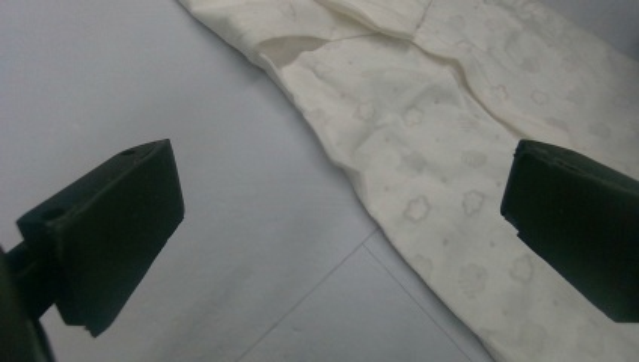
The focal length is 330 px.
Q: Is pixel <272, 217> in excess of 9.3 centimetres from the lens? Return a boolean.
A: True
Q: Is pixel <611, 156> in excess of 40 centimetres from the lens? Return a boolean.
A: False
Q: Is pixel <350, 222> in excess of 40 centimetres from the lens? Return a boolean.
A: False
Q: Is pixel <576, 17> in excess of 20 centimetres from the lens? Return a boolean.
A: True
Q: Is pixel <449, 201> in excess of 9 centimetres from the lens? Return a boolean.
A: True
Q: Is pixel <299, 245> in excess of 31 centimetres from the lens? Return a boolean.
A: False
